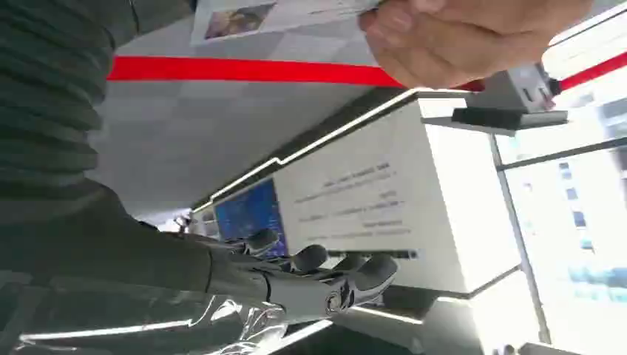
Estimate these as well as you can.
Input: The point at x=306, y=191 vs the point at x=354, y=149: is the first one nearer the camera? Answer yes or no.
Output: no
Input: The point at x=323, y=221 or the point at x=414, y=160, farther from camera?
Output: the point at x=323, y=221
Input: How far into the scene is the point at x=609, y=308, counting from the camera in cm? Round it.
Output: 287 cm
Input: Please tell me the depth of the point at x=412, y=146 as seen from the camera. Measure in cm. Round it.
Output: 305 cm
